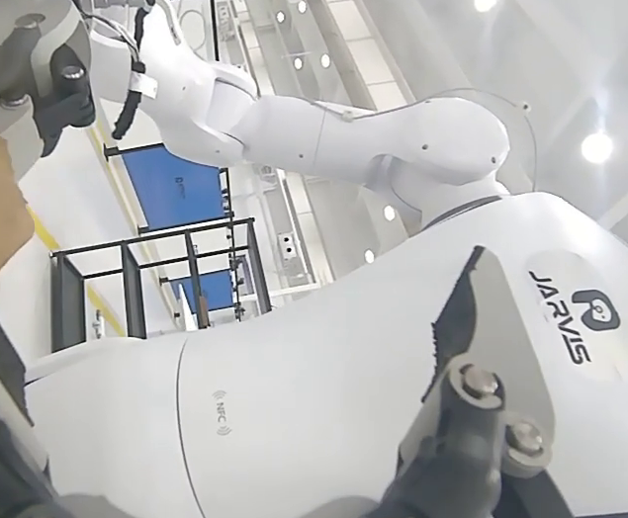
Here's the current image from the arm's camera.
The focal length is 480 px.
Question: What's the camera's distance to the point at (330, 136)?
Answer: Roughly 1.7 feet.

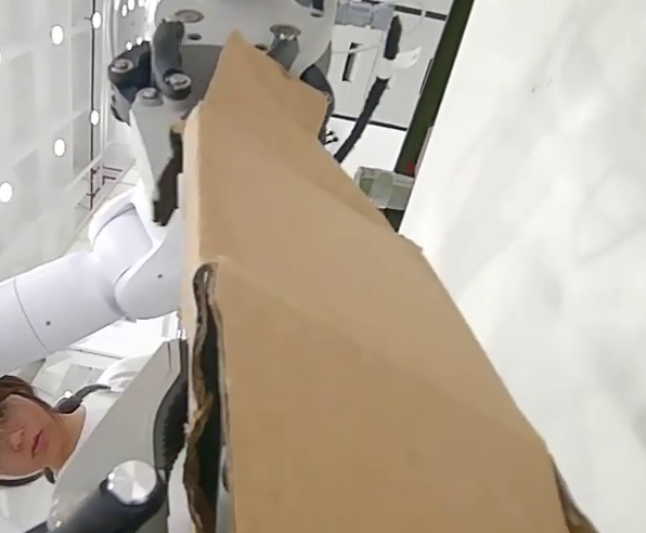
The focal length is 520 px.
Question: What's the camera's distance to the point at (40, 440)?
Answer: Roughly 2.4 feet.

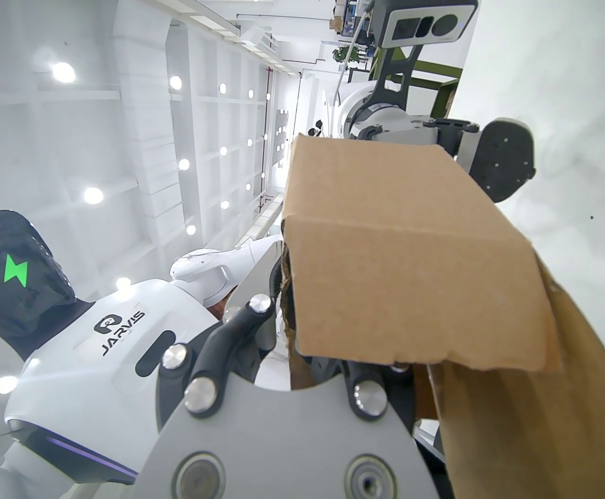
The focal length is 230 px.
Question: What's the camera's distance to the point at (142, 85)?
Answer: Roughly 11.4 feet.

